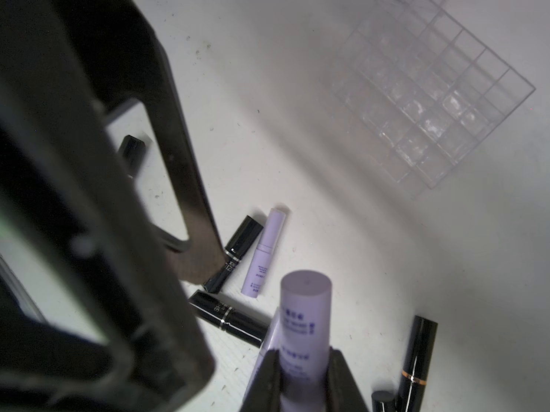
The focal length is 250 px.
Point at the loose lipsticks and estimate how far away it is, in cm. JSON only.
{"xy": [263, 249], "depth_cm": 23.7}
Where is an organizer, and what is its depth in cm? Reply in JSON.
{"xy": [438, 100], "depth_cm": 27.3}
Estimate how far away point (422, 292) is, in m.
0.24
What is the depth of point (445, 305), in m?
0.24
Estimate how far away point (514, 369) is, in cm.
22.9
